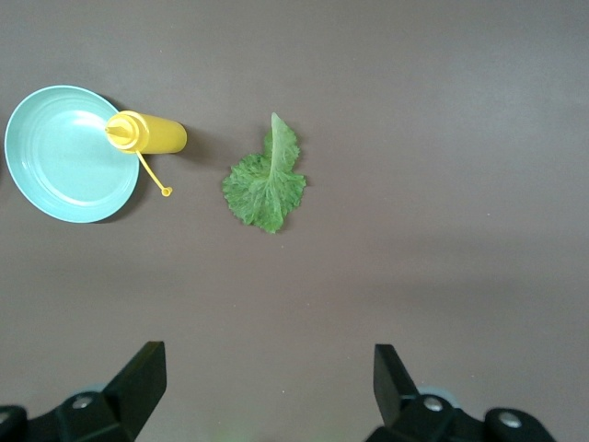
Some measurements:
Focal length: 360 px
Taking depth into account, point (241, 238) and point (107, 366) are 34.0 centimeters apart.
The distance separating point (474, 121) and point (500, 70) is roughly 7.6 centimeters.
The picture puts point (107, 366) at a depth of 62.1 centimeters.
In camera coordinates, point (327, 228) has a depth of 55.8 centimeters.
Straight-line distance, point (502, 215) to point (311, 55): 37.4 centimeters.
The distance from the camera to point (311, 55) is 50.6 centimeters.
